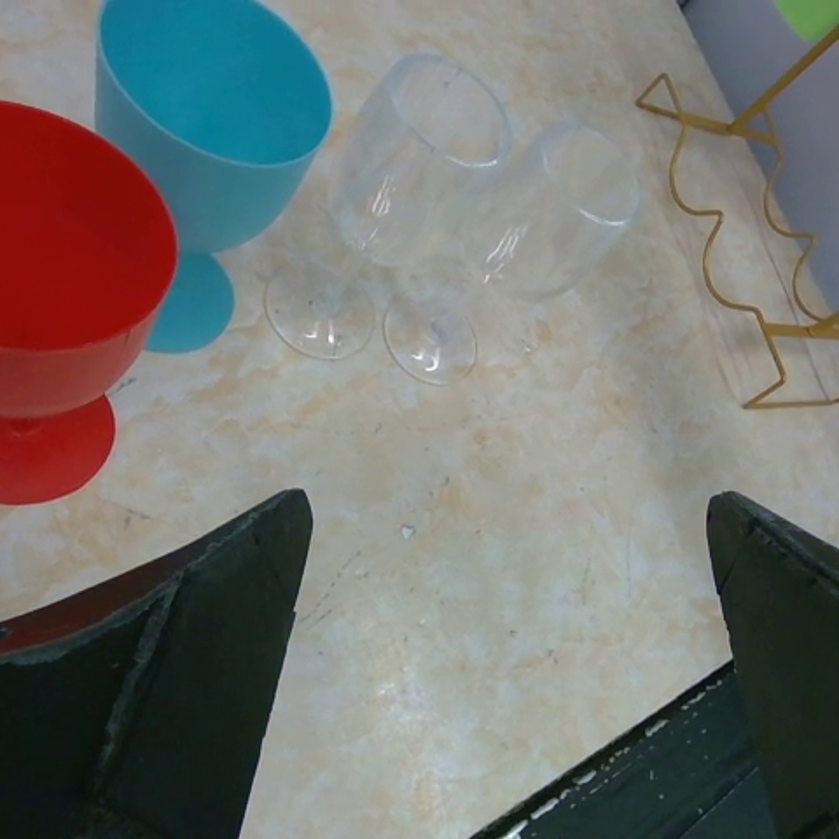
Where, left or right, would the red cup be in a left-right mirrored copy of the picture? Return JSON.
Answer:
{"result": "right"}
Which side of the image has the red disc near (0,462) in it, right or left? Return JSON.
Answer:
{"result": "left"}
